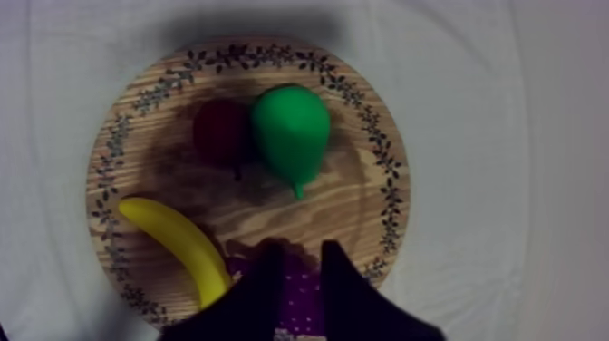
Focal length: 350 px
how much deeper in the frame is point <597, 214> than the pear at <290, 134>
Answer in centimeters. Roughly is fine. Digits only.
22

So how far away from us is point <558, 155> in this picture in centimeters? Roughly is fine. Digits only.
43

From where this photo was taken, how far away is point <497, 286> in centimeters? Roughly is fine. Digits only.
43

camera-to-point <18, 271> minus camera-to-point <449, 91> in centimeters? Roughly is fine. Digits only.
-12

